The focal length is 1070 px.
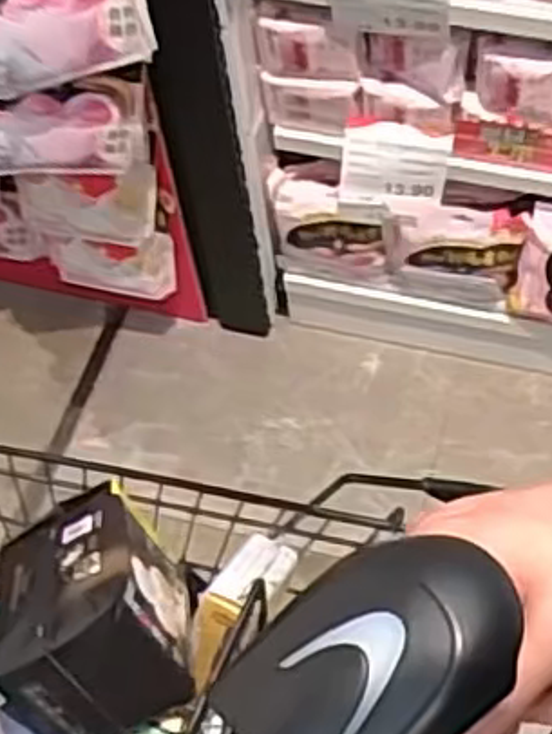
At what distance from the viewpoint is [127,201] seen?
1.654m

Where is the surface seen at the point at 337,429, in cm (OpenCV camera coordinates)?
(10.7, 10.9, 182.8)

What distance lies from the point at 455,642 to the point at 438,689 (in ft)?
0.050

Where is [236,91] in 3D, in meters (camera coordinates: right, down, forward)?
(-0.053, -0.386, 1.566)

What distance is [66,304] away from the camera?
211.6 centimetres

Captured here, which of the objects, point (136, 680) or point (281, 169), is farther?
point (281, 169)

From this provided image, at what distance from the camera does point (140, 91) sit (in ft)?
4.834

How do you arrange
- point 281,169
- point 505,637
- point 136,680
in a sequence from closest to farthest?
1. point 505,637
2. point 136,680
3. point 281,169

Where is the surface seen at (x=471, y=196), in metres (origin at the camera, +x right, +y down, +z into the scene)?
(0.295, -0.254, 1.619)

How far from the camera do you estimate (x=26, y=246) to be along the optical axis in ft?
6.233

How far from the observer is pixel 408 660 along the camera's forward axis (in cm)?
32.1

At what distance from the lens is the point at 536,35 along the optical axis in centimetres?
135.4

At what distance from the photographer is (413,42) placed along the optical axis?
144.8cm

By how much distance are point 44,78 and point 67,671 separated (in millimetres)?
848

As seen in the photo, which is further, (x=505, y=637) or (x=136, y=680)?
(x=136, y=680)

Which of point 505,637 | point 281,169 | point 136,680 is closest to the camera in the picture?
point 505,637

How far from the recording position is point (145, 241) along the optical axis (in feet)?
5.746

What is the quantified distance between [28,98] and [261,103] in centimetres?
38.4

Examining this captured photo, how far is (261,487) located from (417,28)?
30.86 inches

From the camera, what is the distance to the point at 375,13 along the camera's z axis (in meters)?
1.397

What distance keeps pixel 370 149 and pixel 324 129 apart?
0.261ft

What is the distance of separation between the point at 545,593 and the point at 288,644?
3.44 inches
